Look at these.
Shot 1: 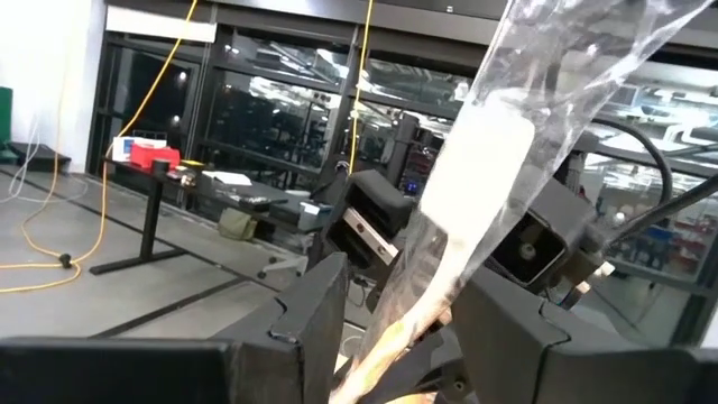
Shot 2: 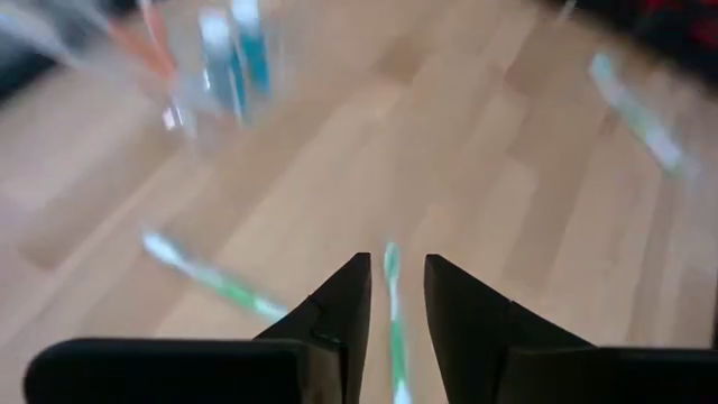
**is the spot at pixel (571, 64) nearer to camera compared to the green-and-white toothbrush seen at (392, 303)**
No

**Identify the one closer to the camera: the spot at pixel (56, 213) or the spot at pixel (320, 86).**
The spot at pixel (56, 213)

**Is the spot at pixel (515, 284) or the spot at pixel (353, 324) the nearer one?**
The spot at pixel (353, 324)

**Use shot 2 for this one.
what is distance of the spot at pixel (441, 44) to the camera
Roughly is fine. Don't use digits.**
Forty-seven centimetres

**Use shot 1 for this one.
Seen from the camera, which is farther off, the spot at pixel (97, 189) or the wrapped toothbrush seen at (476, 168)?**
The spot at pixel (97, 189)

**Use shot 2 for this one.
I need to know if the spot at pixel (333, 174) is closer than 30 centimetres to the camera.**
No

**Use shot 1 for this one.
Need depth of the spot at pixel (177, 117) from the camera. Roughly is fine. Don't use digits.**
Three hundred ninety-three centimetres

